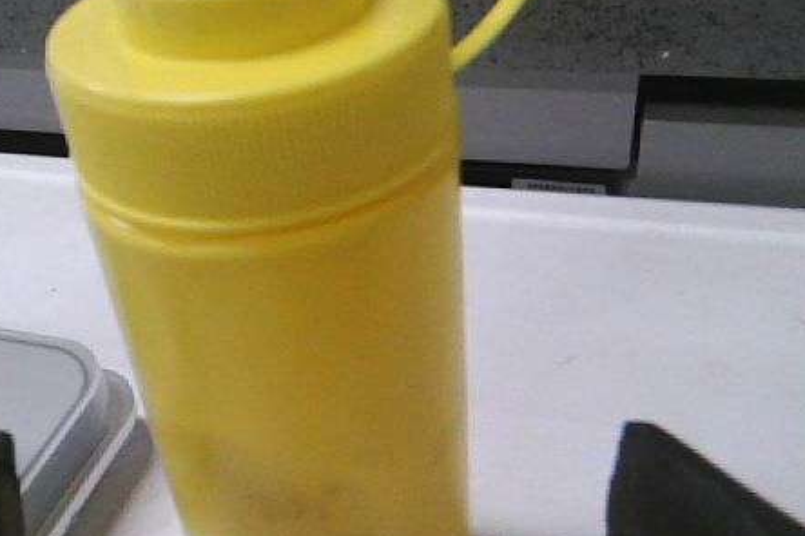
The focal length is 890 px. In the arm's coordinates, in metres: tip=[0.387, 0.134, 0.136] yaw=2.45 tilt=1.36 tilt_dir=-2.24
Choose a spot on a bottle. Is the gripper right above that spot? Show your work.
Bottle: at (254, 84)
Spot straight below the gripper: below the picture
Offset right in the picture ≈ -0.004 m
Offset up in the picture ≈ 0.022 m
Picture right, in the arm's axes = (cos(yaw), sin(yaw)) = (cos(2.45), sin(2.45)) = (-0.770, 0.638)
Picture up, in the arm's axes = (-sin(yaw), cos(yaw)) = (-0.638, -0.770)
Move = offset right × picture right + offset up × picture up = -0.004 × (-0.770, 0.638) + 0.022 × (-0.638, -0.770) = (-0.011, -0.019) m
Target = tip + move = (0.387, 0.134) + (-0.011, -0.019) = (0.376, 0.115) m
Distance to move = √((-0.011)² + (-0.019)²) = 0.022 m
Lined up (within 0.02 m)? 0.022 ≥ 0.02, so no
